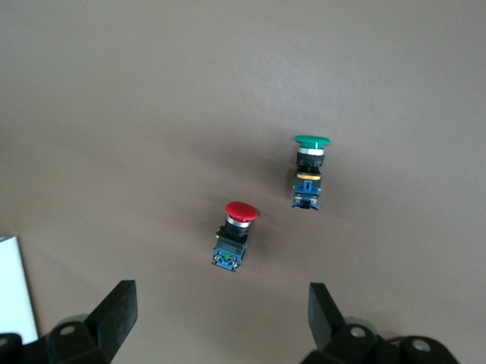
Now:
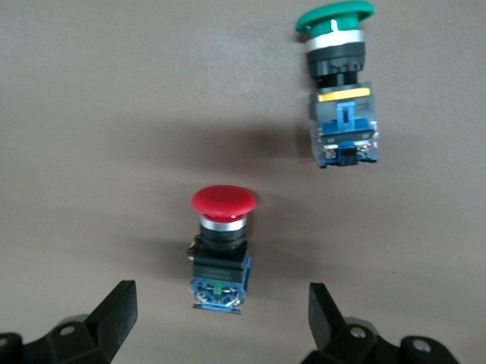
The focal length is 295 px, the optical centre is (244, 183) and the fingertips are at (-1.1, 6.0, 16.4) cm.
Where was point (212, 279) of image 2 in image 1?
[225, 249]
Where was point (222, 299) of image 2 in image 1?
[227, 262]
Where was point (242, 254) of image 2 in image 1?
[244, 240]
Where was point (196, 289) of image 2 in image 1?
[215, 253]
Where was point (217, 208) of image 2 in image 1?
[237, 213]
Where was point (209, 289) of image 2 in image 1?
[223, 255]
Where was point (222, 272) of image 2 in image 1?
[232, 247]
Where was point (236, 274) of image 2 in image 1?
[239, 250]
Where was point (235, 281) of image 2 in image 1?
[237, 253]
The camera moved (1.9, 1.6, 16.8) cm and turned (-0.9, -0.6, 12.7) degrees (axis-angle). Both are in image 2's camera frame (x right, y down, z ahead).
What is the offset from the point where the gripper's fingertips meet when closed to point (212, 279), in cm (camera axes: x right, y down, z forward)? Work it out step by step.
Same point in image 1: (225, 249)
Lens distortion: small
Corrected for the turn = (225, 249) rotated by (0.9, 0.6, -12.7) degrees = (243, 246)
Shift in y = 246 - 279 = -33 px
Pixels from centre = 246 - 183 = 63 px
Depth = (focal length * move down - pixels from centre * move ahead) / shift = (295 * 1.6 - 63 * 16.8) / (-33) = (472 - 1058.4) / (-33) = -586.4 / (-33) = 17.8 cm
Right of the camera = (x - centre x) * depth / focal length = (212 - 244) * 17.8 / 295 = -1.9 cm
Down from the camera = (y - centre y) * depth / focal length = (279 - 183) * 17.8 / 295 = 5.8 cm
Offset = (right, down, depth) - fingertips = (-1.9, 5.8, 17.8) - (-1.1, 6.0, 16.4) = (-0.8, -0.2, 1.4) cm
Would the fingertips close on that exact spot? maybe
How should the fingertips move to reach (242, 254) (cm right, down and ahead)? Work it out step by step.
Same point in image 1: (244, 240)
Lens distortion: small
Corrected for the turn = (244, 240) rotated by (0.9, 0.6, -12.7) degrees = (259, 234)
Shift in y = 234 - 254 = -20 px
Pixels from centre = 234 - 183 = 51 px
Depth = (focal length * move down - pixels from centre * move ahead) / shift = (295 * 1.6 - 51 * 16.8) / (-20) = (472 - 856.8) / (-20) = -384.8 / (-20) = 19.2 cm
Right of the camera = (x - centre x) * depth / focal length = (242 - 244) * 19.2 / 295 = -0.1 cm
Down from the camera = (y - centre y) * depth / focal length = (254 - 183) * 19.2 / 295 = 4.6 cm
Offset = (right, down, depth) - fingertips = (-0.1, 4.6, 19.2) - (-1.1, 6.0, 16.4) = (1.0, -1.4, 2.8) cm
Would the fingertips close on that exact spot? no
